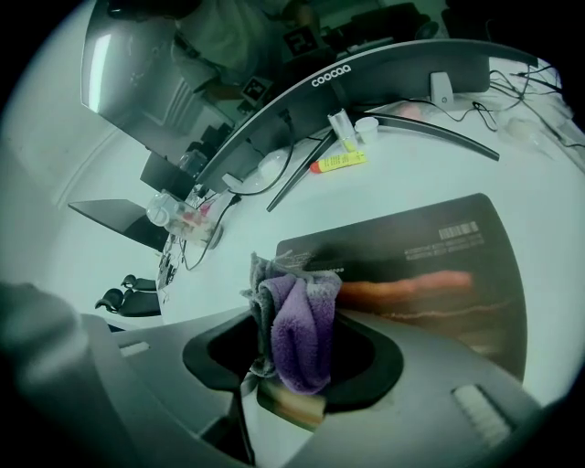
What's the as-the-crow-flies distance from the cloth located at (297, 328) to pixel (259, 214)?
=> Roughly 0.225m.
What's the as-the-crow-flies distance from pixel (413, 295) to pixel (405, 191)?
=> Roughly 0.099m.
What's the as-the-crow-flies distance from pixel (197, 249) to pixel (318, 136)?
=> Roughly 0.481m.
What's the as-the-crow-flies distance from pixel (174, 295) to pixel (303, 192)?
=> Roughly 0.626m.
Range to pixel (197, 249)?
=> Roughly 0.415m.
